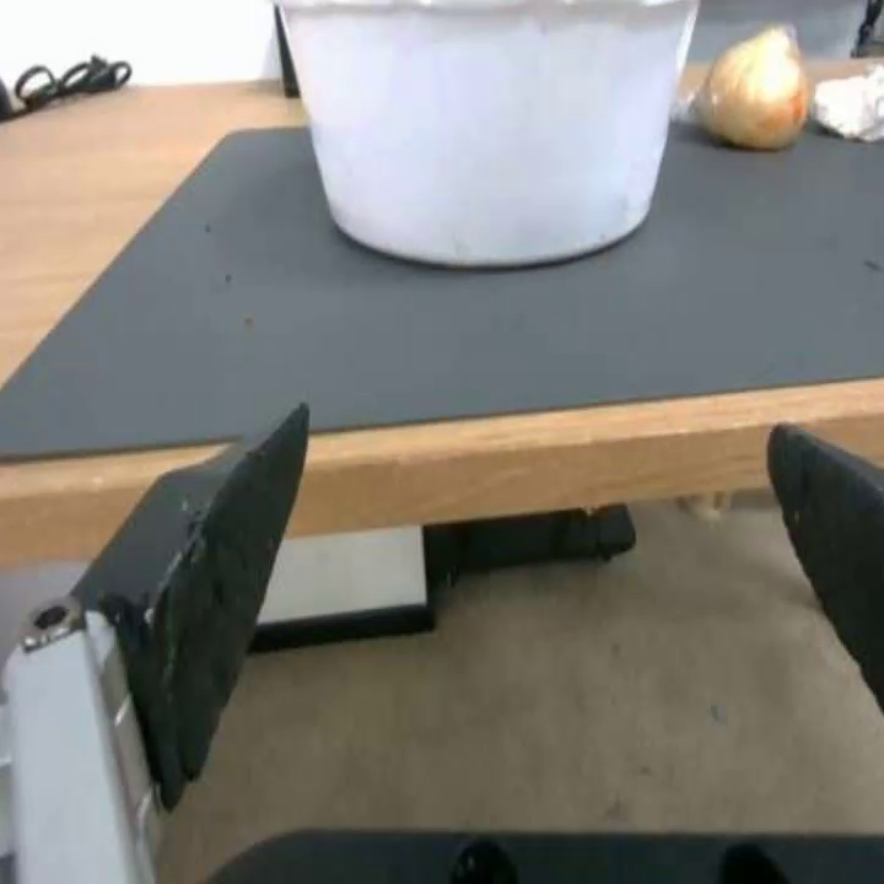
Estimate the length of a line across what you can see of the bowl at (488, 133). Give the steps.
Real size ~ 17.5 cm
Edge pixels: (310, 133), (667, 133)
Size in pixels = 667 - 310 = 357 px
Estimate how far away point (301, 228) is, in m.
0.333
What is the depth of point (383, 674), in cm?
108.0
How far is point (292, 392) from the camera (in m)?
0.217
